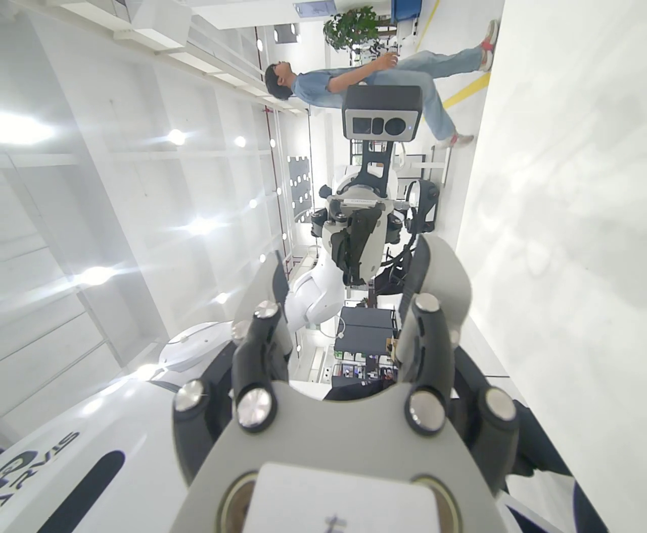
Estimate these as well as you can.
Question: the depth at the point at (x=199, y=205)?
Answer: Estimated at 4.824 metres.

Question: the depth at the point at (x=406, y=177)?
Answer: Estimated at 3.593 metres.

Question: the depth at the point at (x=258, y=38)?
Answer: Estimated at 5.962 metres.

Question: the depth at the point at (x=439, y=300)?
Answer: Estimated at 0.086 metres.

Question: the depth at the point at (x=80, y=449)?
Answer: Estimated at 0.239 metres.

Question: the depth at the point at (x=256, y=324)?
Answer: Estimated at 0.081 metres.

